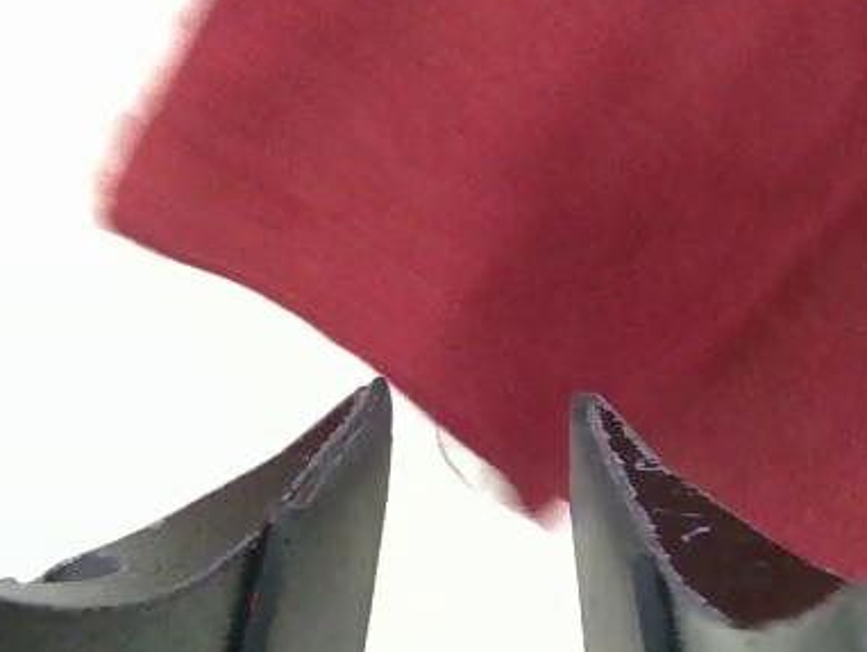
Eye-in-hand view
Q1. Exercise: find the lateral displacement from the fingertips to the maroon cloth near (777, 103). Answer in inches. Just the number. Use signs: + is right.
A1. +2.2

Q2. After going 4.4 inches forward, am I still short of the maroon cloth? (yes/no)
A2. no

